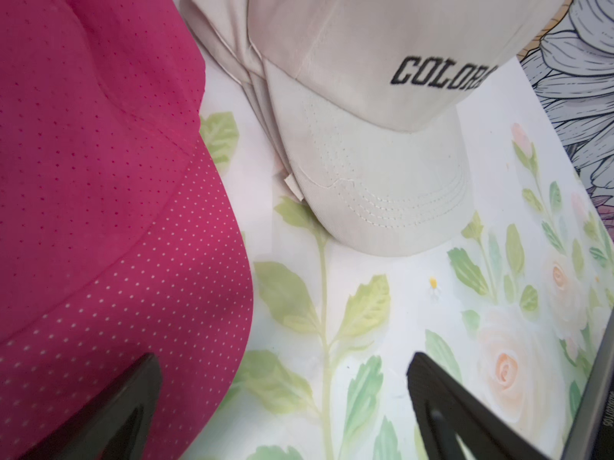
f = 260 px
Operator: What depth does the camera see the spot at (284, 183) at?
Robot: about 15.9 cm
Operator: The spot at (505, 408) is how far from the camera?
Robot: about 21.3 cm
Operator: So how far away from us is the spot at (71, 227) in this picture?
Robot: about 8.7 cm
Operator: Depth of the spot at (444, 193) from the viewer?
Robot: about 19.5 cm
